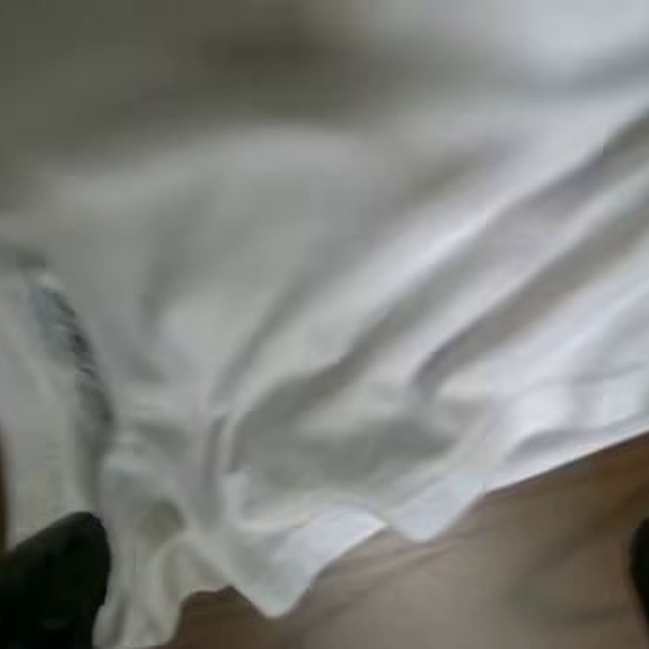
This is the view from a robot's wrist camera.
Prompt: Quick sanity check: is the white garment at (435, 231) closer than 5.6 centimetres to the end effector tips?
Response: No.

